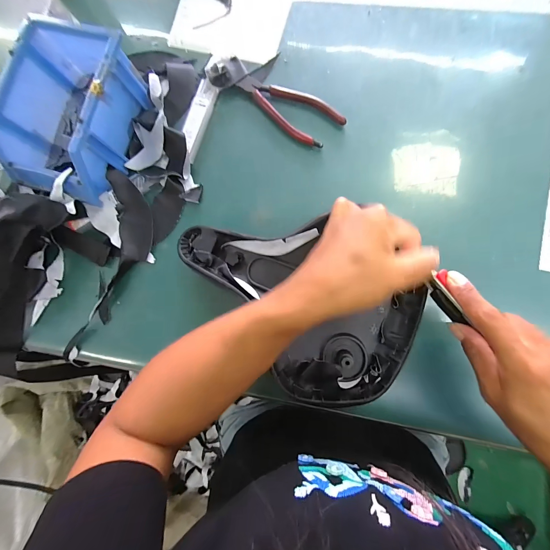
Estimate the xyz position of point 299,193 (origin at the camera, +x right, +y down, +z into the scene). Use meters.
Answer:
(0.031, -0.101, 0.338)

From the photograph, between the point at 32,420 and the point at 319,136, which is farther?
the point at 32,420

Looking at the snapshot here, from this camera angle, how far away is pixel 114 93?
31.7 cm

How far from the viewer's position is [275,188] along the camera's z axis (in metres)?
0.339

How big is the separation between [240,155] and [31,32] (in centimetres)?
26.4

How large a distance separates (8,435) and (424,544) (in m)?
0.948

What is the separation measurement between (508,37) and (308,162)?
28.8 centimetres

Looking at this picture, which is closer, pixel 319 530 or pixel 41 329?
pixel 319 530

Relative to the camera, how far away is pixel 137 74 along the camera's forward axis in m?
0.342

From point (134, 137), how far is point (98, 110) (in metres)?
0.060

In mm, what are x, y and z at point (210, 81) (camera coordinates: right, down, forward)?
(-81, -245, 347)

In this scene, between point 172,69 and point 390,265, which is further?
point 172,69

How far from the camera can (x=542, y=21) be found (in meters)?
0.317

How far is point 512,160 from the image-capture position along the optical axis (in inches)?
11.84

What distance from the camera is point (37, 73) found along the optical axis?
0.337m

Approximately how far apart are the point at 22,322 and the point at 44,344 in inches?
1.47

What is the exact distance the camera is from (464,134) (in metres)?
0.315

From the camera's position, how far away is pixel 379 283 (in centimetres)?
18.4

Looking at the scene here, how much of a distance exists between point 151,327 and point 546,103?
0.540 metres

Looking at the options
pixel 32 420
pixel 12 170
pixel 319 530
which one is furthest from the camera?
pixel 32 420

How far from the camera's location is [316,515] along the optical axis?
158mm

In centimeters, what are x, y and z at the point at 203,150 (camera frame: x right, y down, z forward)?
(-8.8, -15.6, 34.5)

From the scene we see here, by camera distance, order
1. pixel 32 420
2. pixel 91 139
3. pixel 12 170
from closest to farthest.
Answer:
pixel 91 139
pixel 12 170
pixel 32 420
